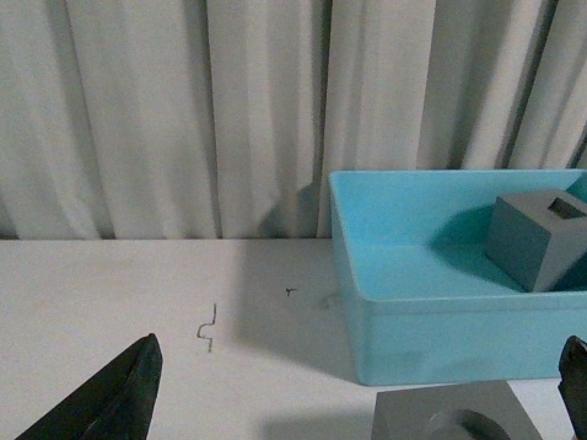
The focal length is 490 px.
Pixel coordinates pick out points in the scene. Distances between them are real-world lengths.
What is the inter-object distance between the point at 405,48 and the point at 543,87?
0.169m

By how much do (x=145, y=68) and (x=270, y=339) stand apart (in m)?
0.302

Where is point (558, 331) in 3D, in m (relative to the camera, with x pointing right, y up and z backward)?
(0.215, -0.090, -0.387)

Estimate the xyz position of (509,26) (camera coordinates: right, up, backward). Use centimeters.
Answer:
(21.8, 19.5, -49.4)

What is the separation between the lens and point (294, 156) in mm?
571

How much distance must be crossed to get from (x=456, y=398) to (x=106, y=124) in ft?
1.458

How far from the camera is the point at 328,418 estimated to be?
15.50 inches

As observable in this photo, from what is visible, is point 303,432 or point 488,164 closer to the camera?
point 303,432

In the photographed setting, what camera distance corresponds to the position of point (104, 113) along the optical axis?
1.750 ft

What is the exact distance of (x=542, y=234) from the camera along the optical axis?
49.5cm

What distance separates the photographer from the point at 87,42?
492mm

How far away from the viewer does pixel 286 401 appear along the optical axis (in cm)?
40.9

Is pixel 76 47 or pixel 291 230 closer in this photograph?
pixel 76 47

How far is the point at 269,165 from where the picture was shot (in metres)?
0.574

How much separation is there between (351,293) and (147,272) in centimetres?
27.6

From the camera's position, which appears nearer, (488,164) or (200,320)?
(200,320)

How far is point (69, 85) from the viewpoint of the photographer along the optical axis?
529 mm
